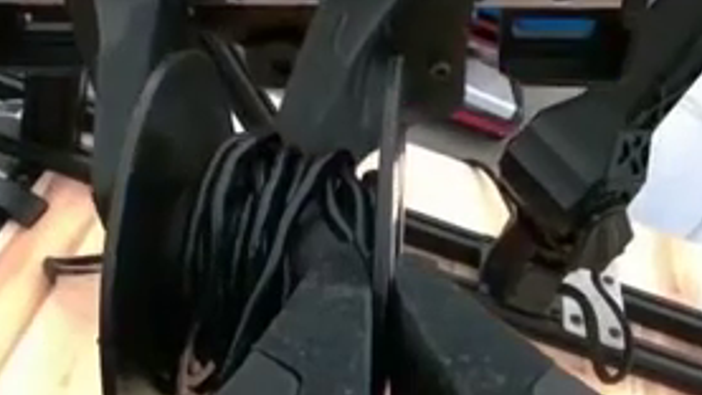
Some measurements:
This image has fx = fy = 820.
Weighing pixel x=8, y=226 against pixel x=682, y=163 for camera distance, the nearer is pixel x=8, y=226.
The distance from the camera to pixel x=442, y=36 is 187 mm.
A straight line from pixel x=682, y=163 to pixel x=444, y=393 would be 1785 mm long.
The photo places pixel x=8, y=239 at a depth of 533 mm.
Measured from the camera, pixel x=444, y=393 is 76 mm away.
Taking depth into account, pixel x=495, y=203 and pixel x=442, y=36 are 547 mm apart.
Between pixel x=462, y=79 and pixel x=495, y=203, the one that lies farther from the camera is pixel x=495, y=203.
